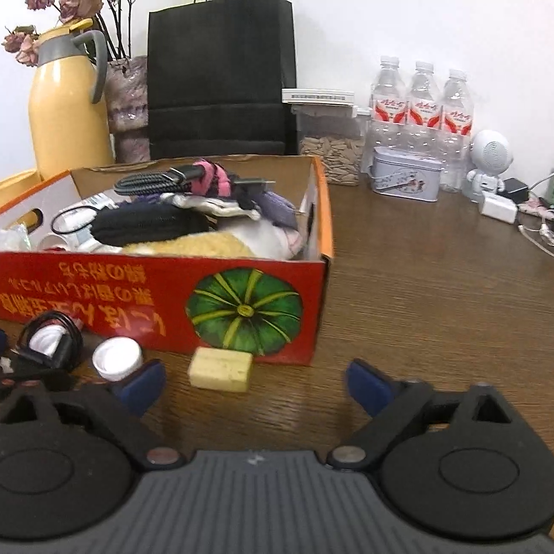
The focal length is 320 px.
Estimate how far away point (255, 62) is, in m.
0.395
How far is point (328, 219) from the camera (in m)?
0.171
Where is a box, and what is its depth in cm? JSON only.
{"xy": [401, 174], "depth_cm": 40.6}
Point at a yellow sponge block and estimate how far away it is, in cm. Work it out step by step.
Pixel: (214, 368)
Edge pixels: (189, 366), (249, 373)
Size in the image = √((249 - 189)² + (373 - 366)²) = 60 px
True size ≈ 3.2 cm
Distance from the camera = focal length · true size / size in the image = 320 · 3.2 / 60 = 17.1 cm
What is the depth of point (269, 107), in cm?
43.0
